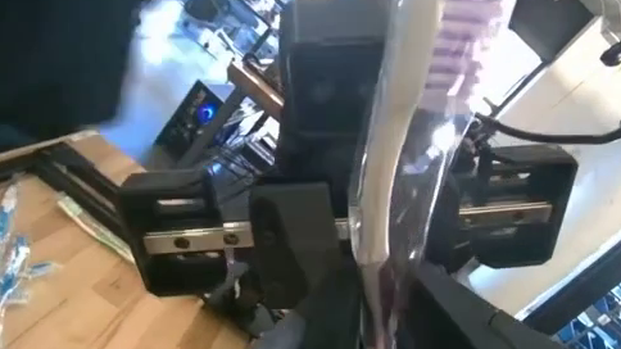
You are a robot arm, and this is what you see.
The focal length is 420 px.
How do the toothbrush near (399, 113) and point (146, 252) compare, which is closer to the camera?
the toothbrush near (399, 113)
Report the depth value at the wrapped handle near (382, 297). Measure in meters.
0.094 m
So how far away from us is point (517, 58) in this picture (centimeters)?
434.6 cm
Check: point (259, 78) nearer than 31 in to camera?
no
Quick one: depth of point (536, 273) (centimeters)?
415.3 cm
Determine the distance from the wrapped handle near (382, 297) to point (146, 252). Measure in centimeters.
12.0 cm
